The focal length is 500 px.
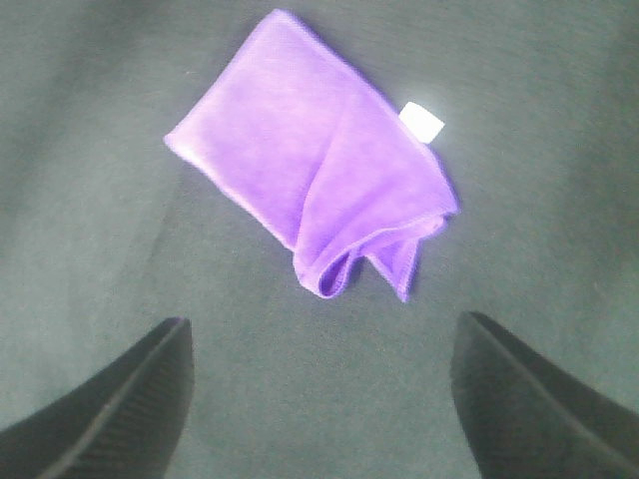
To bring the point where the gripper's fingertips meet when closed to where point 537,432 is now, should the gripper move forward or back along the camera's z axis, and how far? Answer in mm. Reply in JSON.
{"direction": "back", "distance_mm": 39}

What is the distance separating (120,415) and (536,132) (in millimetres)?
334

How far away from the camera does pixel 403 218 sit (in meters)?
0.35

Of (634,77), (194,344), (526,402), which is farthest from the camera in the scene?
(194,344)

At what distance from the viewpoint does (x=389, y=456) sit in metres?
0.37

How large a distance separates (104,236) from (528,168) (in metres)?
0.33

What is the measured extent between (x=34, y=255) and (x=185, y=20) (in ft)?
0.77

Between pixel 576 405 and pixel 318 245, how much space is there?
0.29 metres

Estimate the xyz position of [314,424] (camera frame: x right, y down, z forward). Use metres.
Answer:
(-0.004, 0.153, 0.380)

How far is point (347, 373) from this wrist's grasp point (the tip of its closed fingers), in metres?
0.27

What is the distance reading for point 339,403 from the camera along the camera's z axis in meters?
0.38

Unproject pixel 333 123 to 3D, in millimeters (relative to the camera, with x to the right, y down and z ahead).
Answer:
(10, -72, 362)

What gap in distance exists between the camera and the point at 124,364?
0.09 metres

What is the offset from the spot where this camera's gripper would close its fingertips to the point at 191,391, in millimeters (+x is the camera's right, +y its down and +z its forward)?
(-31, 10, 1)

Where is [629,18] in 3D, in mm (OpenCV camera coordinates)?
(207, -136, 336)

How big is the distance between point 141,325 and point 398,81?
280mm

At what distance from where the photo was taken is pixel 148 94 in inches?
16.03

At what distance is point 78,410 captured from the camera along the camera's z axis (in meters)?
0.08

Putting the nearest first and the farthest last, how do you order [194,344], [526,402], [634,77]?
[526,402] < [634,77] < [194,344]

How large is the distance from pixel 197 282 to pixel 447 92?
0.788ft

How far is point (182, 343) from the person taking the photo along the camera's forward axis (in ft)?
0.37

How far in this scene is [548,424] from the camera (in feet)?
0.26

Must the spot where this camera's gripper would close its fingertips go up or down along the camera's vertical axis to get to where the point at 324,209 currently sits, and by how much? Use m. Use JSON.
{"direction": "up", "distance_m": 0.041}

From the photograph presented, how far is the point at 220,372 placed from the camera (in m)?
0.40

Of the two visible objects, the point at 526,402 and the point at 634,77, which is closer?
the point at 526,402

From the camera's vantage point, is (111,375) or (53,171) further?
(53,171)

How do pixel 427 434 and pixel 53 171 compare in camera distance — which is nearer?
pixel 427 434
